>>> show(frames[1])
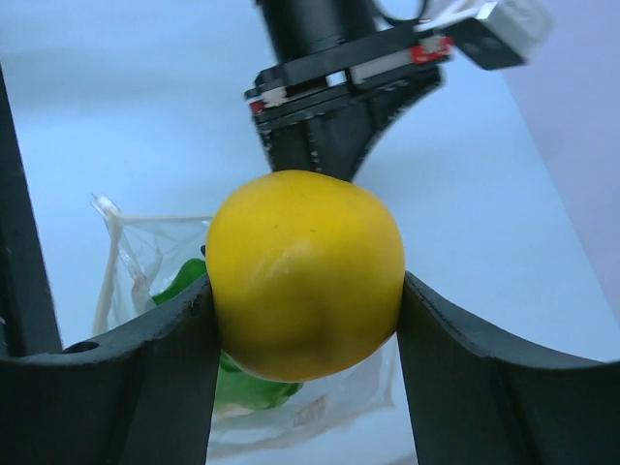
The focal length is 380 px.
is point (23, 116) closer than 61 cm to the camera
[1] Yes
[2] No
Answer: [1]
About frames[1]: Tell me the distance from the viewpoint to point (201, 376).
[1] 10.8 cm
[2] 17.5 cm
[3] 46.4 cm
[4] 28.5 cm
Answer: [1]
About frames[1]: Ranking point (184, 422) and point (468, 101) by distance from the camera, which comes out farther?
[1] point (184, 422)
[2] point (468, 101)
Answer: [2]
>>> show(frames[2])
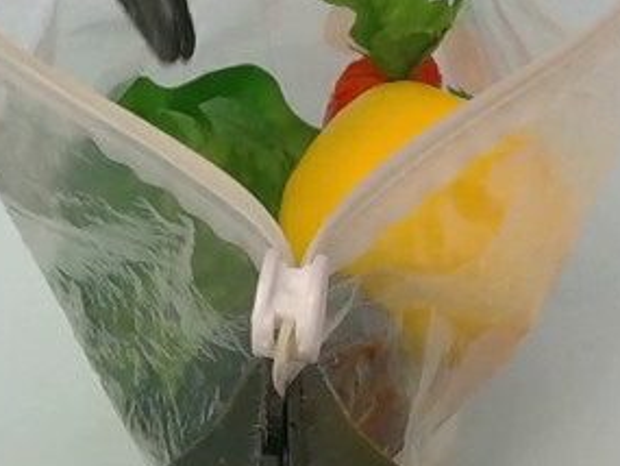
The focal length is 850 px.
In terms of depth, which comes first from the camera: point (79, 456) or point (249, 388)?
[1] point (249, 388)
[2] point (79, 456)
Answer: [1]
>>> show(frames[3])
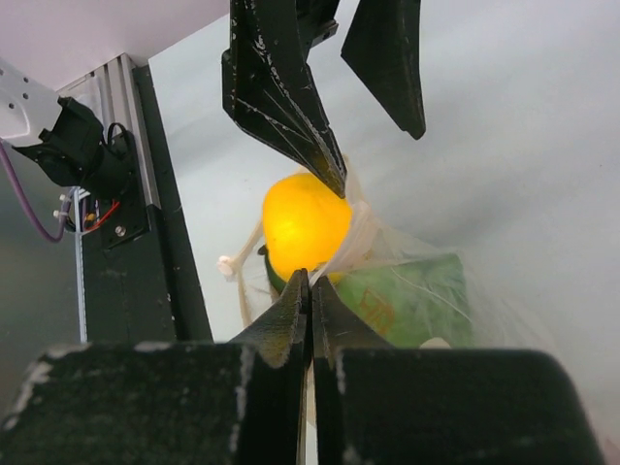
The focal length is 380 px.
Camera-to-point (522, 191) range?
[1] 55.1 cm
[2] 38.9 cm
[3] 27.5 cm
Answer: [2]
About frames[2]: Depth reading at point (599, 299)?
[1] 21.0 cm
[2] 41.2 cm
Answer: [2]
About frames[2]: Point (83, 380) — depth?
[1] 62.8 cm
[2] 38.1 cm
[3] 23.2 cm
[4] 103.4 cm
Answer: [2]
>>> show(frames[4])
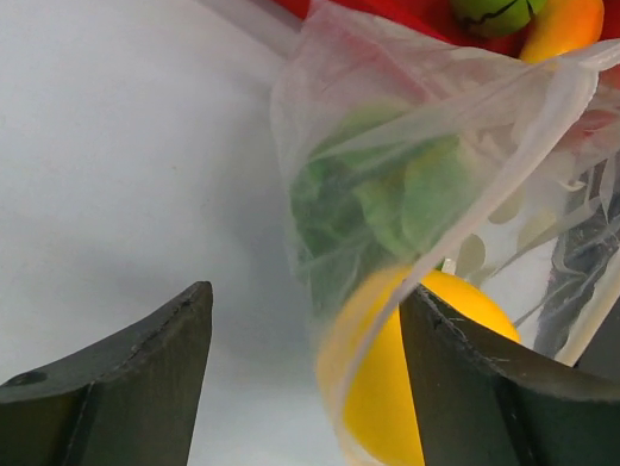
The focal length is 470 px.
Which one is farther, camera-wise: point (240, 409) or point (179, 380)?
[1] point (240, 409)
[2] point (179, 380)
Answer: [1]
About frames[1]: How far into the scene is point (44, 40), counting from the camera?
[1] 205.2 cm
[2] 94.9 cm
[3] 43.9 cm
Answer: [3]
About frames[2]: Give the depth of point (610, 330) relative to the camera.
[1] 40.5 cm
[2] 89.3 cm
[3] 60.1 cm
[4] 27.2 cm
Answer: [1]
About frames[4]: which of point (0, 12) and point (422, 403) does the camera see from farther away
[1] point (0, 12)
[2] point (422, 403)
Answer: [1]
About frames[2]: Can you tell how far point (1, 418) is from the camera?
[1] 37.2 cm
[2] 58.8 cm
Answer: [1]
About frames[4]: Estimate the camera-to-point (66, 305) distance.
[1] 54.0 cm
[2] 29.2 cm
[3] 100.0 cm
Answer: [2]
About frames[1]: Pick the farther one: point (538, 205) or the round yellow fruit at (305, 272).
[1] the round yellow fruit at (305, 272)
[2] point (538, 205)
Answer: [2]
